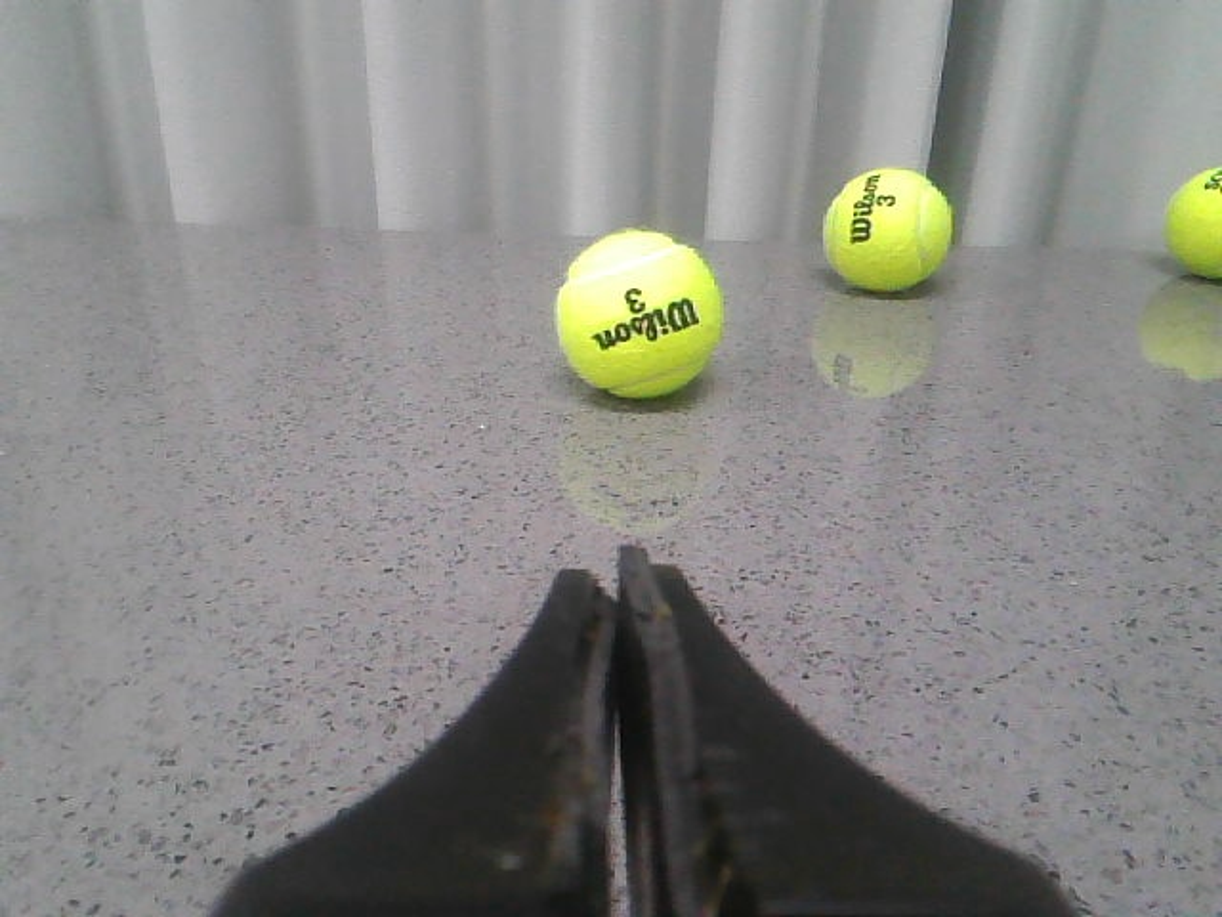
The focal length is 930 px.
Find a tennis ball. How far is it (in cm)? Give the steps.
Pixel: (638, 300)
Endpoints: (607, 389), (672, 238)
Size in the image = √((672 - 607)² + (389 - 238)²) = 164 px
Real size ≈ 6.5 cm
Depth = focal length · real size / size in the image = 930 · 6.5 / 164 = 36.9 cm
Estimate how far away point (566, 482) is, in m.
0.33
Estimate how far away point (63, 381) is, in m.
0.41
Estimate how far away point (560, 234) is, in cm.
66.5
